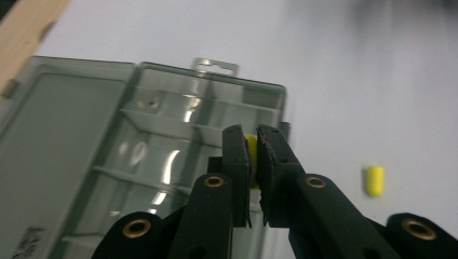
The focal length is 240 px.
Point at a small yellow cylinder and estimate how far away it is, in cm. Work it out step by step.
Location: (376, 171)
Opposite edges: (375, 166), (375, 196)
Size in pixels = 196 − 166 = 30 px
Real size ≈ 2.5 cm
Depth = focal length × real size / size in pixels = 240 × 2.5 / 30 = 20.0 cm
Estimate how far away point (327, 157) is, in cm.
21.6
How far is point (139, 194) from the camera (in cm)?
20.3
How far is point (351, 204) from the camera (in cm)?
6.2
